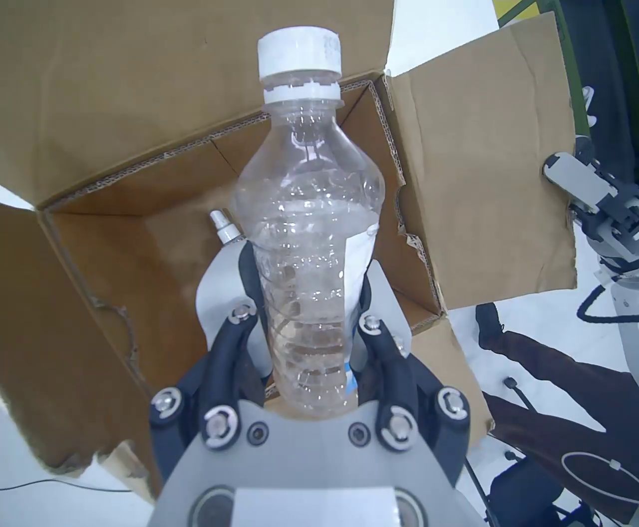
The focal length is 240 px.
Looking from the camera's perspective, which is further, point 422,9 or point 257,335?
point 422,9

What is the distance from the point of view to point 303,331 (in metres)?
0.10

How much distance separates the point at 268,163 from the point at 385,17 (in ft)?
0.49

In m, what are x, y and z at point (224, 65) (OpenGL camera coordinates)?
(-0.054, 0.124, -0.141)

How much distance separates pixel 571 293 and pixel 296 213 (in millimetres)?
1936

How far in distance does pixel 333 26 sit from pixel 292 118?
0.362ft

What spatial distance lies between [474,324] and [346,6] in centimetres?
141.2

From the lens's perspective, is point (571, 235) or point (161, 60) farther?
point (571, 235)

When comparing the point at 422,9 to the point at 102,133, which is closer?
the point at 102,133

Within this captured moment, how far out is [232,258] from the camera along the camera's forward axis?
0.364 ft

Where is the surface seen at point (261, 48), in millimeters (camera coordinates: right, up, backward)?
(-17, 76, -80)

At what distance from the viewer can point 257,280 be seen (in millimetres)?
112

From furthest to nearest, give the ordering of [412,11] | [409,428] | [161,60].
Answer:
[412,11], [161,60], [409,428]

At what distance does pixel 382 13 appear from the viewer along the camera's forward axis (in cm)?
13.9

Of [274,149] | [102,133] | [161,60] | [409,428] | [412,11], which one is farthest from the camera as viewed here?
[412,11]

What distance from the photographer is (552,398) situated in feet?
4.30

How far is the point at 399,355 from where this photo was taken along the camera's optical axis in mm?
79

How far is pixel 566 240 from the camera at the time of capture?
8.01 inches

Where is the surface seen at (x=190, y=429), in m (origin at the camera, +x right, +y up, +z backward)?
(-0.034, -0.047, -0.066)

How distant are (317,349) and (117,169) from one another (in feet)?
0.67

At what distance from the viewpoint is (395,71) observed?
343 mm

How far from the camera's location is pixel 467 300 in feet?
0.83

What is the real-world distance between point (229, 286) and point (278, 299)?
0.071 ft
